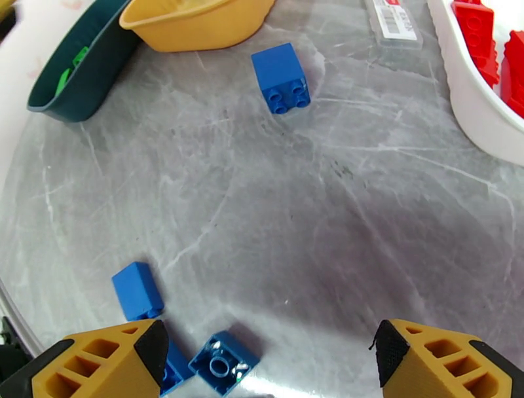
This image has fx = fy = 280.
To line the gripper up with the yellow container at 171,25, it should move 9 cm left and 13 cm up.
The square blue plastic brick at 281,76 lies ahead of the gripper tips, along the gripper axis, by 13 cm.
The left/right gap between the gripper fingers and the small blue brick at 137,292 measures 10 cm left.
The gripper-frame vertical offset from the gripper line to the square blue plastic brick at 281,76 comes out to 8 cm up.
Looking down the gripper's axis, the fingertips are behind the small blue brick at 137,292 by 7 cm.
Depth-wise, along the approach, the yellow container at 171,25 lies in front of the fingers by 19 cm.
